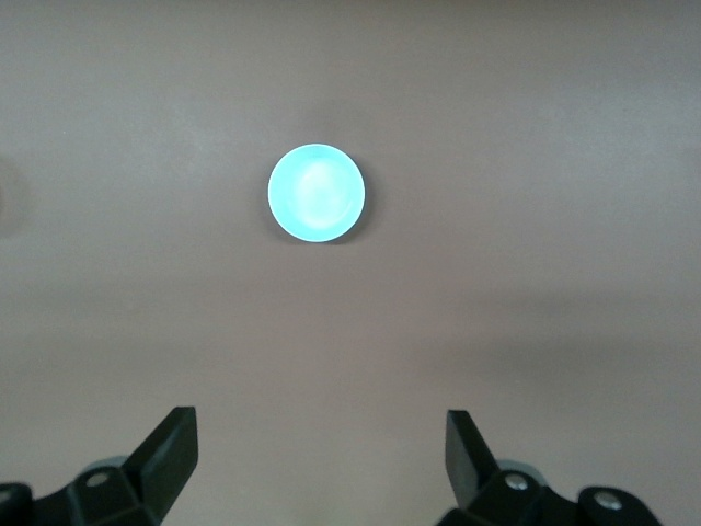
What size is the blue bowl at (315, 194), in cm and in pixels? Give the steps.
True size ≈ 12.4 cm
Edge pixels: (282, 158), (352, 228)
Apparent size = √((352 − 282)² + (228 − 158)²) = 99 px
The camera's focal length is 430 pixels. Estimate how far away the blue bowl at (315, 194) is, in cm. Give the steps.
Depth = focal length × true size / apparent size = 430 × 12.4 / 99 = 53.9 cm
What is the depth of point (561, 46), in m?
0.52
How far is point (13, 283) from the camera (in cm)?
59.9
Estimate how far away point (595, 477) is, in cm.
61.8
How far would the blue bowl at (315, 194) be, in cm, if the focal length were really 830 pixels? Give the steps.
Depth = focal length × true size / apparent size = 830 × 12.4 / 99 = 104.0 cm
